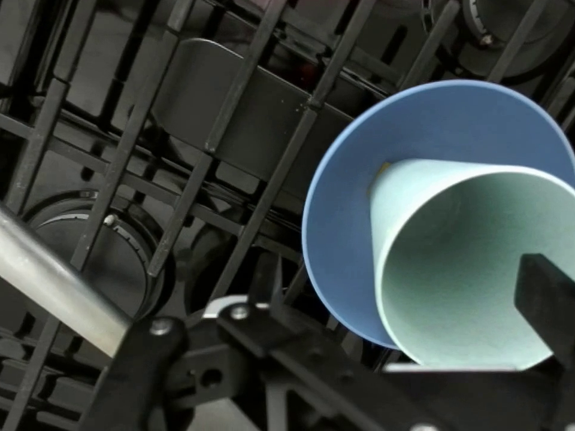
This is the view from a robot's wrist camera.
If I drew a straight line from the cup at (x=470, y=251) to the spot at pixel (x=477, y=216), how long would it be in cm? The cup at (x=470, y=251) and the spot at pixel (x=477, y=216) sit about 2.2 centimetres from each other.
Which has more distance from the camera: the spot at pixel (x=62, y=285) or the bowl at (x=339, y=227)? Between the bowl at (x=339, y=227) and the spot at pixel (x=62, y=285), the object deeper in the scene is the bowl at (x=339, y=227).
Of the two, the cup at (x=470, y=251) and the spot at pixel (x=508, y=272), which one is farther back? Depth comparison of the cup at (x=470, y=251) and the spot at pixel (x=508, y=272): the farther is the cup at (x=470, y=251).
Length of the straight line joining the spot at pixel (x=472, y=334) and the bowl at (x=339, y=227) in cm? A string stretched from the spot at pixel (x=472, y=334) to the bowl at (x=339, y=227) would measure 11.2 centimetres.
